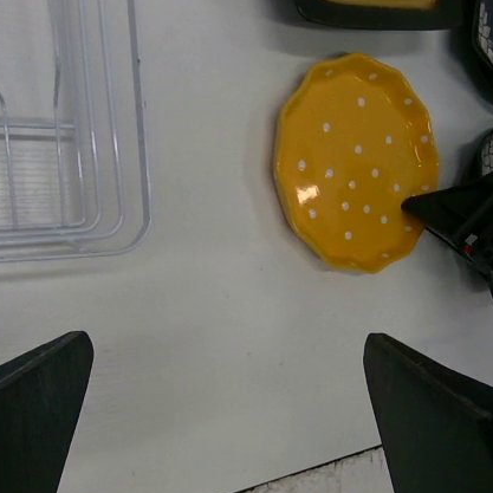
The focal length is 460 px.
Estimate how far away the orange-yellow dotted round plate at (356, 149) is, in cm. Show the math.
True size ≈ 19.2 cm
Edge pixels: (348, 269), (366, 55)
Size in pixels = √((366 − 348)² + (269 − 55)²) = 215 px
Depth = focal length × true size / size in pixels = 460 × 19.2 / 215 = 41.1 cm
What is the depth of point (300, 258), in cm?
41.7
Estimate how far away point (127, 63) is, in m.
0.33
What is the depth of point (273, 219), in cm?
39.9
